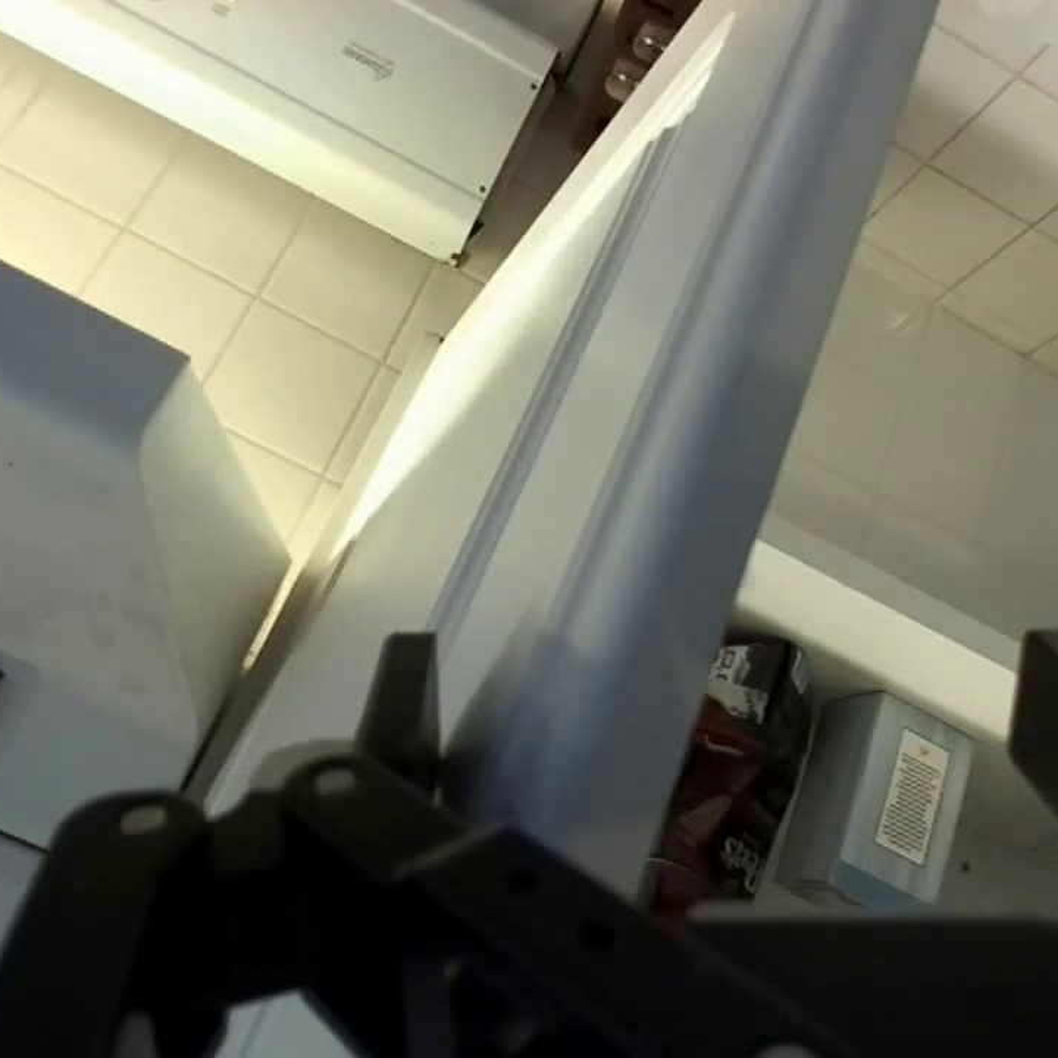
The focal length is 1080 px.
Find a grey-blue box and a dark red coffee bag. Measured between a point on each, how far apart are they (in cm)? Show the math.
Grey-blue box: at (880, 792), depth ≈ 68.9 cm
Dark red coffee bag: at (742, 766), depth ≈ 75.1 cm
Gap across the image ≈ 7.6 cm
Depth gap = 75.1 - 68.9 = 6.2 cm
Distance = sqrt(gap across the image^2 + depth gap^2) = sqrt(7.6^2 + 6.2^2) = 9.8 cm
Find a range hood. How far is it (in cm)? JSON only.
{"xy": [19, 426], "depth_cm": 31.6}
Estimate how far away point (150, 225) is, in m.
0.83
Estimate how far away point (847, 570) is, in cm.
60.1
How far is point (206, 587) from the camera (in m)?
0.41
